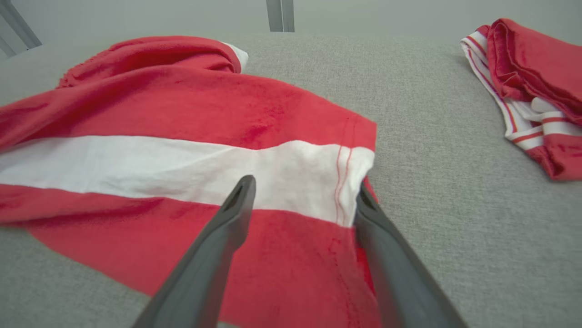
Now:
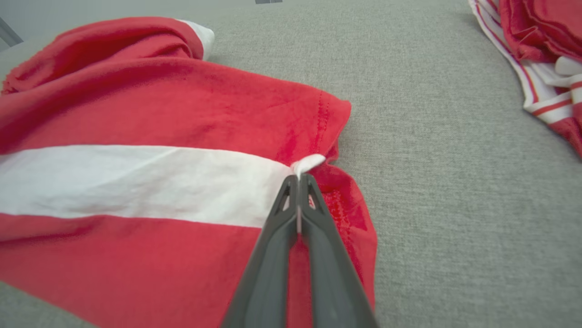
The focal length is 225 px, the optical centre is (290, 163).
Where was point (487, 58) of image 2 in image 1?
[476, 94]
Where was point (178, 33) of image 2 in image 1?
[224, 54]
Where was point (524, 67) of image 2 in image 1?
[507, 104]
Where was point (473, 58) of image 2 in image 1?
[464, 93]
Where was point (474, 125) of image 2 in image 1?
[465, 148]
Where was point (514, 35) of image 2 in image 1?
[498, 77]
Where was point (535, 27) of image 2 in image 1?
[516, 72]
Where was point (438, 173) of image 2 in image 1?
[435, 183]
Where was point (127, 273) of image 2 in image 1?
[173, 249]
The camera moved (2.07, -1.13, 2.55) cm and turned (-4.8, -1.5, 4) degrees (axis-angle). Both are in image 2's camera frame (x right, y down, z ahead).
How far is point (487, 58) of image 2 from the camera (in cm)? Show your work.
Match in image 1: (476, 94)
Lens distortion: too large to triangulate
Depth by eye ≈ 17.4 cm
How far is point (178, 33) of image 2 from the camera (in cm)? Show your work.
Match in image 1: (224, 54)
Lens distortion: small
Corrected for the turn = (224, 54) rotated by (4.8, 1.5, -4) degrees = (219, 36)
Parallax in x = 219 - 178 = 41 px
Pixels from centre = 219 - 290 = -71 px
Depth = (focal length · move right - pixels from centre · move ahead) / parallax = (225 · 2.07 - (-71) · 2.55) / 41 = (465.75 - (-181.05)) / 41 = 646.8 / 41 = 15.8 cm
